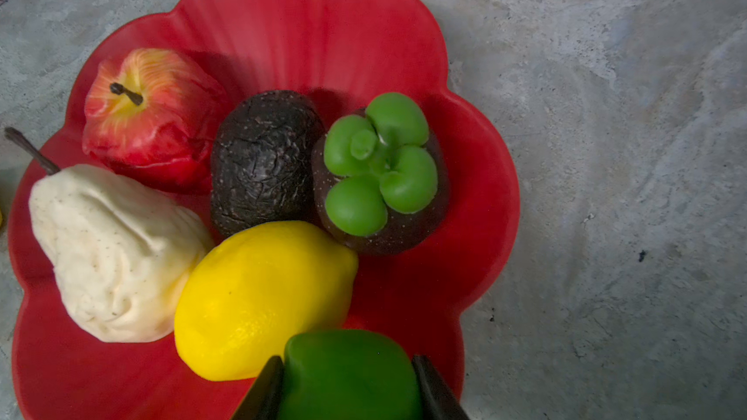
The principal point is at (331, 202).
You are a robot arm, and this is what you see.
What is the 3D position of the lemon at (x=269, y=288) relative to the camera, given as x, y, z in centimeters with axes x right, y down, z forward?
[-3.0, 3.1, 11.5]
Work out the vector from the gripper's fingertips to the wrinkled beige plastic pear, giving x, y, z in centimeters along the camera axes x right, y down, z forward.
[-9.2, -3.5, 2.8]
